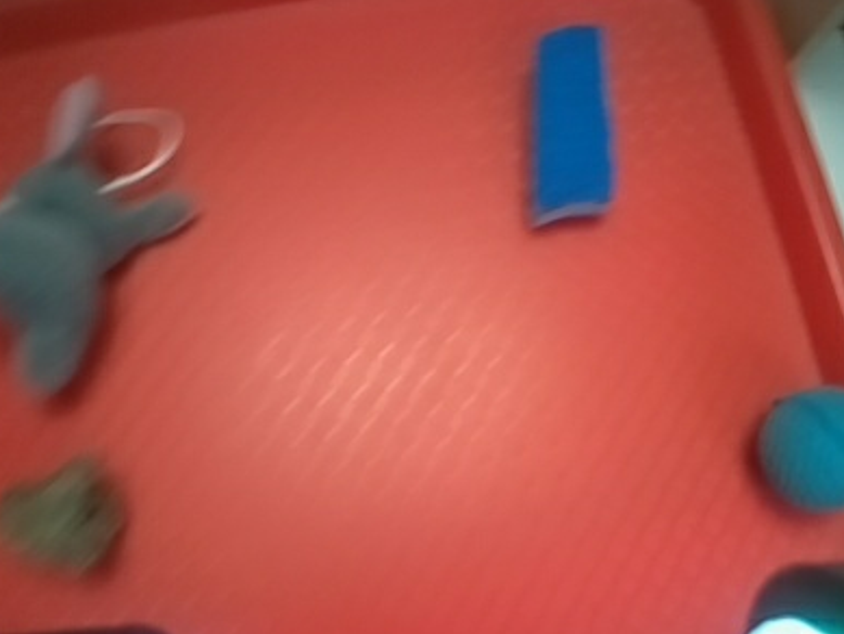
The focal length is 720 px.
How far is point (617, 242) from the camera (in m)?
0.262
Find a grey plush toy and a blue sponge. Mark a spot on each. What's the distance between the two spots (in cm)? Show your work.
Grey plush toy: at (46, 259), depth: about 20.2 cm
Blue sponge: at (571, 127), depth: about 24.5 cm
Difference in the image plane: about 16.7 cm
Depth difference = 24.5 - 20.2 = 4.3 cm
Distance = sqrt(difference in the image plane^2 + depth difference^2) = sqrt(16.7^2 + 4.3^2) = 17.2 cm
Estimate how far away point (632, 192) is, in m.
0.265
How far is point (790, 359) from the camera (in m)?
0.262
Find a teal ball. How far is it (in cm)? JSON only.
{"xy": [827, 446], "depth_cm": 22.5}
